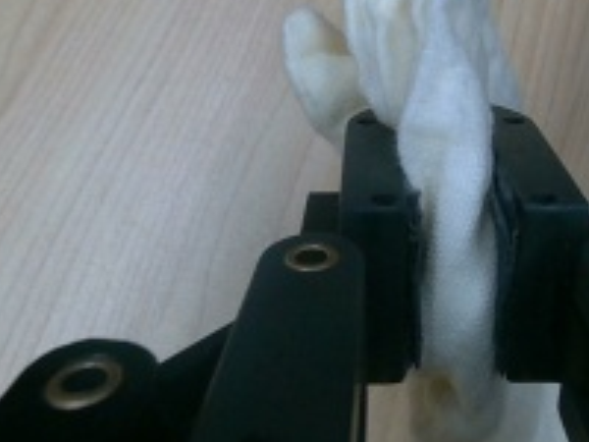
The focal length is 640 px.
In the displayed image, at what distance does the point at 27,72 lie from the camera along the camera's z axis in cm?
20.7

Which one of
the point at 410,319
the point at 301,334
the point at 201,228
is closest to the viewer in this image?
the point at 301,334

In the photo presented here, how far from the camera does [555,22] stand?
19.5 cm

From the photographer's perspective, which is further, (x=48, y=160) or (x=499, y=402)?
(x=48, y=160)

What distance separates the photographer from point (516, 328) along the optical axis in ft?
0.272

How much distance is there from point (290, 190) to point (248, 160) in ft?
0.051

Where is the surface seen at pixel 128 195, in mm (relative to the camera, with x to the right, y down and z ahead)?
(-46, -8, 191)

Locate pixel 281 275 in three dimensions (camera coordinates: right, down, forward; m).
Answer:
(-0.001, 0.006, 0.074)

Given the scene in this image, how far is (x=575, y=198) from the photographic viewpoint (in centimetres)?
7.8

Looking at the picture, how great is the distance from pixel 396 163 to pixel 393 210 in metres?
0.013

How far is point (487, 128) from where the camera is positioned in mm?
91

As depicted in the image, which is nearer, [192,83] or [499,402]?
[499,402]

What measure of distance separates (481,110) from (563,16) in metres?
0.130

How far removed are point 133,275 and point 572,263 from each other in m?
0.131

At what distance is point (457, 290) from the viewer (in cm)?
8.7

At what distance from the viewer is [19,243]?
0.622ft

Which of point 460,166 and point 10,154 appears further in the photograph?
point 10,154

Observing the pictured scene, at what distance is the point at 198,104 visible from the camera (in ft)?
0.649

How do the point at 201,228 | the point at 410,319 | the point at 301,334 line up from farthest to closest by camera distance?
the point at 201,228
the point at 410,319
the point at 301,334

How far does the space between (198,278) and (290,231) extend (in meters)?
0.027

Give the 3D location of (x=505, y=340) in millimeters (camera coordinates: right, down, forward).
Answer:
(29, 16, 85)

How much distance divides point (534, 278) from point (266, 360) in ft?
0.125

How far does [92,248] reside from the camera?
18.7 cm
